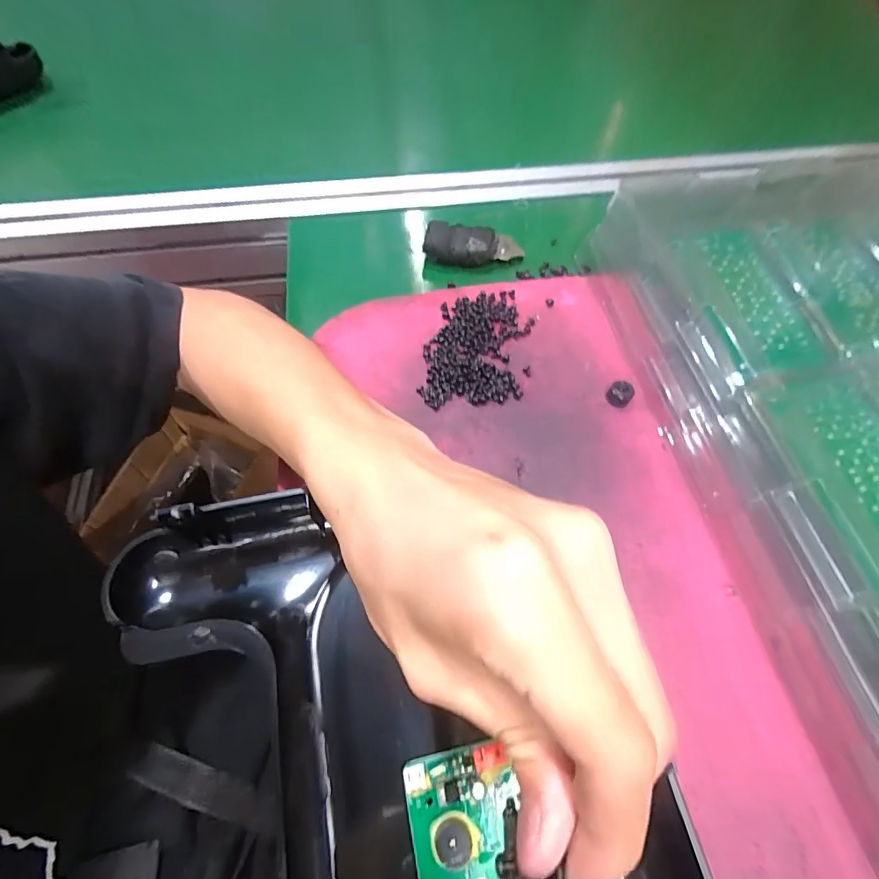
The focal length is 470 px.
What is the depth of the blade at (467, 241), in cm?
33.9
